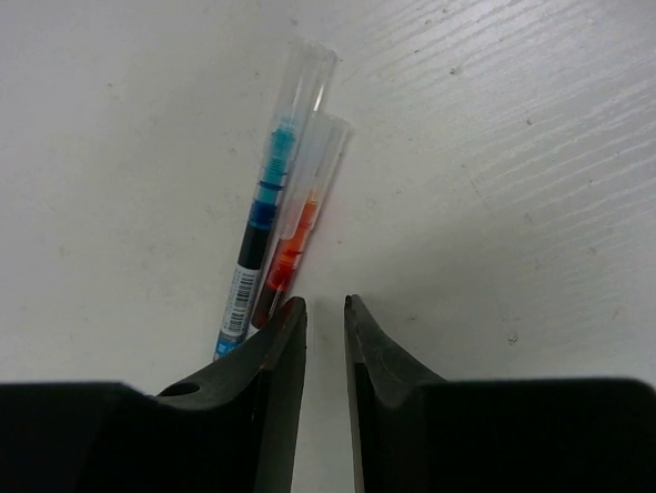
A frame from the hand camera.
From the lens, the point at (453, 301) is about 6.0 inches away.
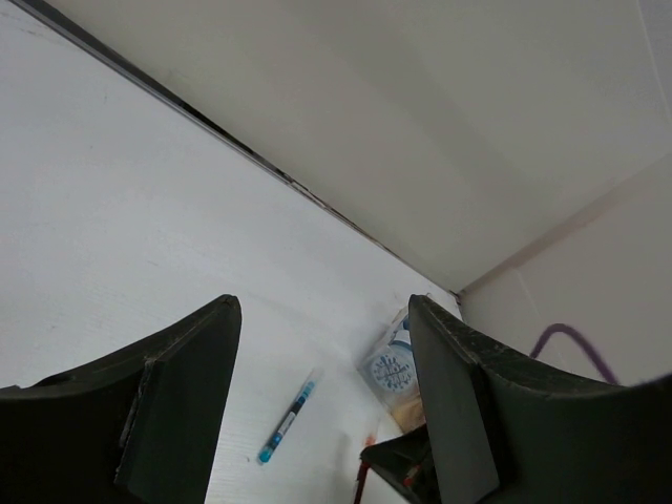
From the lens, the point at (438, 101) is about 26.5 inches away.
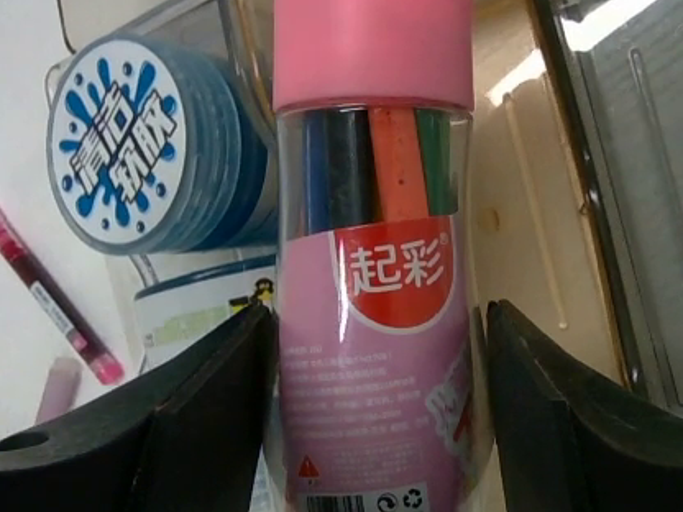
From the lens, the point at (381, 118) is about 4.5 inches away.
